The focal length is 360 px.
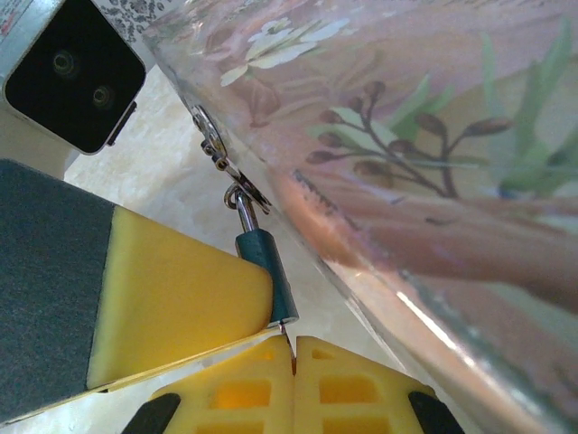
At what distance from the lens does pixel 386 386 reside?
0.216 feet

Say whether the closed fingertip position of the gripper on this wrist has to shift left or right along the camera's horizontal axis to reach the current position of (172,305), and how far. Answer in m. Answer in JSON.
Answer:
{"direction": "left", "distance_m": 0.024}

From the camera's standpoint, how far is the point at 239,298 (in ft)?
0.26

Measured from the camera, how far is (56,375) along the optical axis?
0.213ft

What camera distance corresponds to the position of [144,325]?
6.9 cm

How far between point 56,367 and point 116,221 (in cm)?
2.9

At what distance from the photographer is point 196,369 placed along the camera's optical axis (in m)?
0.20

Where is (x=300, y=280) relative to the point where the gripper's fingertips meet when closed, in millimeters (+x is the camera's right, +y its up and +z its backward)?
(5, 4, -94)

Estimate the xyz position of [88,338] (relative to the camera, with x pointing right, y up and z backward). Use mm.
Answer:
(-38, -22, -66)

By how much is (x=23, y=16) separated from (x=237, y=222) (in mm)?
159

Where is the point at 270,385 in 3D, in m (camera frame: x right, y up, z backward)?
(-0.004, -0.032, -0.068)

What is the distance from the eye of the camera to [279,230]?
0.22m

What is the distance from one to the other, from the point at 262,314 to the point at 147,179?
32.3 centimetres

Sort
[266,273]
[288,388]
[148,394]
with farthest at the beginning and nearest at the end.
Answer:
[148,394] → [266,273] → [288,388]

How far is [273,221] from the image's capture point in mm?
223

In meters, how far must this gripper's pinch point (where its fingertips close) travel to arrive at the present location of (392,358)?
0.06

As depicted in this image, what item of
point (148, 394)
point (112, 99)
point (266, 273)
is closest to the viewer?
point (266, 273)

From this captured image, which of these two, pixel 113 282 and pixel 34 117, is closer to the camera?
pixel 113 282

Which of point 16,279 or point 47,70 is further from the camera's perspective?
point 47,70

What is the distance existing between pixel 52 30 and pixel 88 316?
8.8cm

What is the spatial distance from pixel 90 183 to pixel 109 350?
463 millimetres

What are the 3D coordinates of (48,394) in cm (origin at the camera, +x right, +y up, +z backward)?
(-4.4, -3.2, -6.4)

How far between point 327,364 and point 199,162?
0.909 ft

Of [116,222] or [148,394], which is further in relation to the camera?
[148,394]

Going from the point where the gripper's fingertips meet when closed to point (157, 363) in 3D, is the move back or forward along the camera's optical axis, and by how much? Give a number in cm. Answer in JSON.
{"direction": "back", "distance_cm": 2.4}

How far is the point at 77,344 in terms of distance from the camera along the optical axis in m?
0.07

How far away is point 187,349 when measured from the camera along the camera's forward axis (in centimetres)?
7.2
